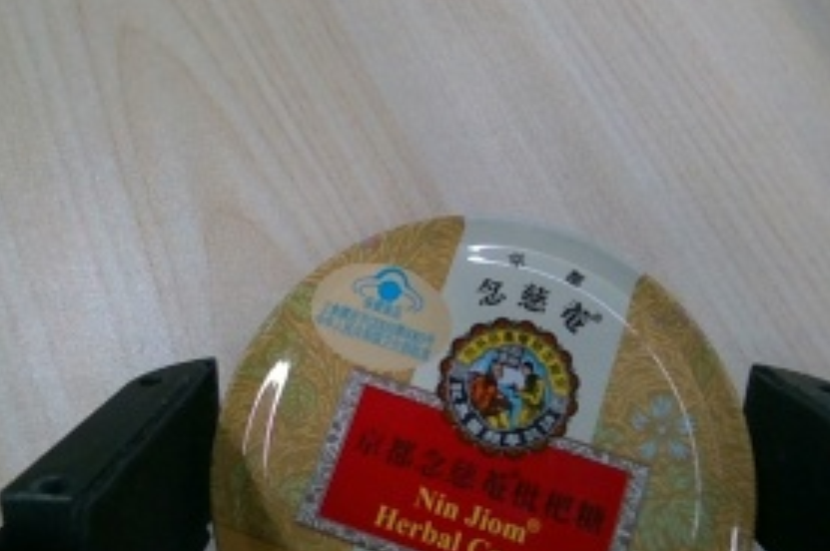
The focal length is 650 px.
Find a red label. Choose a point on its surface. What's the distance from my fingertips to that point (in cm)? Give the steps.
Where the fingertips would meet: pixel (464, 382), depth ≈ 11.2 cm
Red label: pixel (513, 516), depth ≈ 8.1 cm
Ahead = object depth - fingertip depth = 8.1 - 11.2 = -3.1 cm
Right of the fingertips ≈ 0.4 cm
Down from the fingertips ≈ 1.5 cm
Straight-line distance = √(ahead² + right² + down²) = √((-3.1)² + 0.4² + 1.5²) = 3.5 cm
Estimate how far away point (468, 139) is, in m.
0.119
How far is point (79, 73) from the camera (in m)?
0.123
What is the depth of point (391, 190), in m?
0.117
